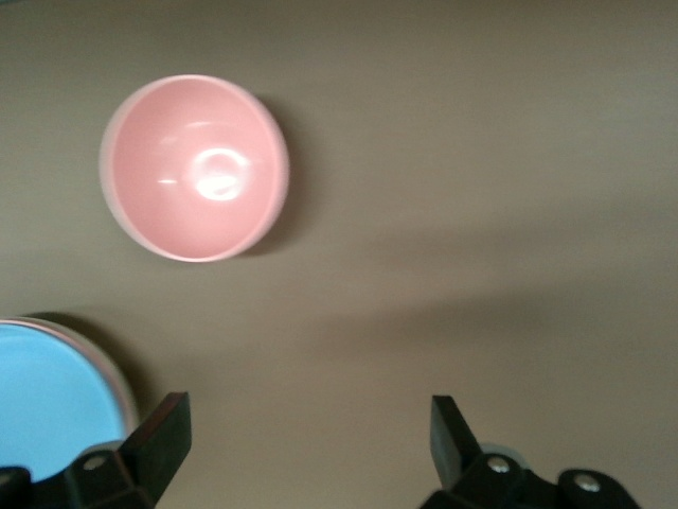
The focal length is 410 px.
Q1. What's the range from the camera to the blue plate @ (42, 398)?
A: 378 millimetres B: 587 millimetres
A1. A

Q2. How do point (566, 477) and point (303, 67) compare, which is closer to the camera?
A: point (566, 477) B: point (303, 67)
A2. A

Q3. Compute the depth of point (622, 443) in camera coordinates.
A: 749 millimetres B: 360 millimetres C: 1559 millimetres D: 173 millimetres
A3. B

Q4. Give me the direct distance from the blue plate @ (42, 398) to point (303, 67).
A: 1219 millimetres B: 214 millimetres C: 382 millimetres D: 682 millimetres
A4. C

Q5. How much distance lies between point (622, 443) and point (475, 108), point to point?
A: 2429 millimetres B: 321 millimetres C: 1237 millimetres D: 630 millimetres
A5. B

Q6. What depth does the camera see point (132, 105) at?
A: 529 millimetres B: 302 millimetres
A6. B

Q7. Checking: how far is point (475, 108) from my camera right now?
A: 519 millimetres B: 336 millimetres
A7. B

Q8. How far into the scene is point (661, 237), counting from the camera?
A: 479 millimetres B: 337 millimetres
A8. B

